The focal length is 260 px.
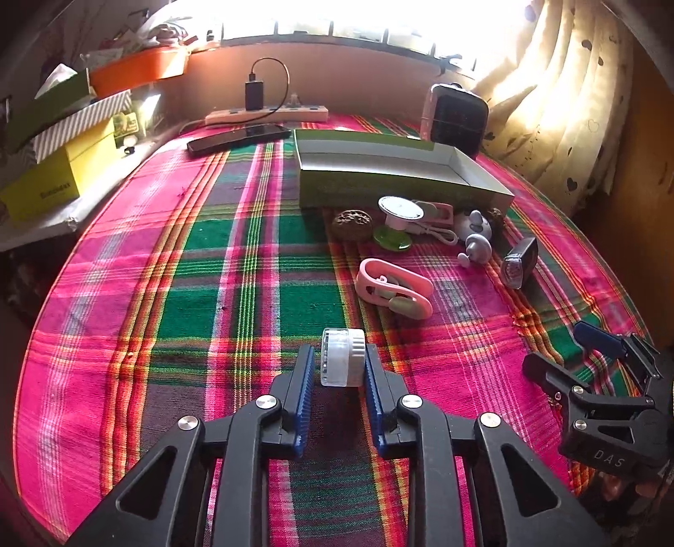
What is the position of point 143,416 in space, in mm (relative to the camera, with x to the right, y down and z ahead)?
(-98, 66, 92)

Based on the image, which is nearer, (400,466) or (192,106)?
(400,466)

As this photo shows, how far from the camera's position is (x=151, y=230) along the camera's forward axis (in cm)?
18.4

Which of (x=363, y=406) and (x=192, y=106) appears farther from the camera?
(x=192, y=106)

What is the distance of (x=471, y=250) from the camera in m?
0.19

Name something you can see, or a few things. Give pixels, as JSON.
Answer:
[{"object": "small clear jar", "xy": [342, 357]}]

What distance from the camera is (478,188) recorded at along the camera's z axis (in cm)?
22.1

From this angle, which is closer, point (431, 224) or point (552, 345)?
point (552, 345)

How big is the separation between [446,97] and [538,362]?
414 mm

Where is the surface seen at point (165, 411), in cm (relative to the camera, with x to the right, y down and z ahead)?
(-8.5, 6.2, 9.8)

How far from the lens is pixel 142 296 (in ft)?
0.46

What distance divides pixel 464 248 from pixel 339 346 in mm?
164

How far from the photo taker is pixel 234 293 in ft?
0.50

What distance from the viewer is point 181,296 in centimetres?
14.4

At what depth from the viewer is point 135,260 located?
0.16 meters

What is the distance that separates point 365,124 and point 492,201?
0.38 m

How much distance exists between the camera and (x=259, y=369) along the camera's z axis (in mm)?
122

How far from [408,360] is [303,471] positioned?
0.259 feet
